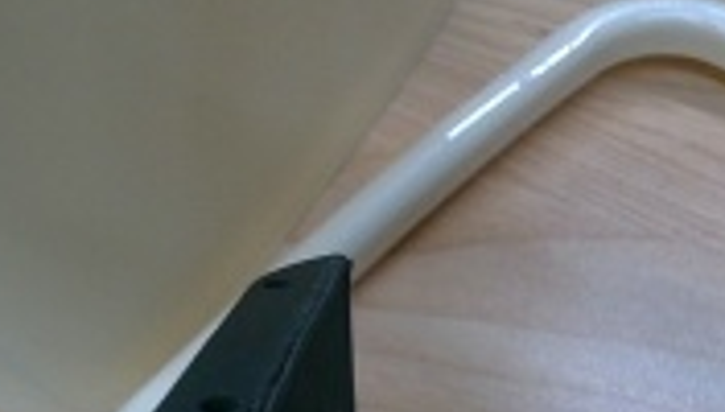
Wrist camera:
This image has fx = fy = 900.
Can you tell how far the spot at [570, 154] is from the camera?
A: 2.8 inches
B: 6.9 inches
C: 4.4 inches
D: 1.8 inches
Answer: B: 6.9 inches
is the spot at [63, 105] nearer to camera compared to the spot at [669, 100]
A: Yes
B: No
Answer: A: Yes
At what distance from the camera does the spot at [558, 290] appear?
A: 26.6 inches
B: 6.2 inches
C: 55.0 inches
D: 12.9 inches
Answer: B: 6.2 inches
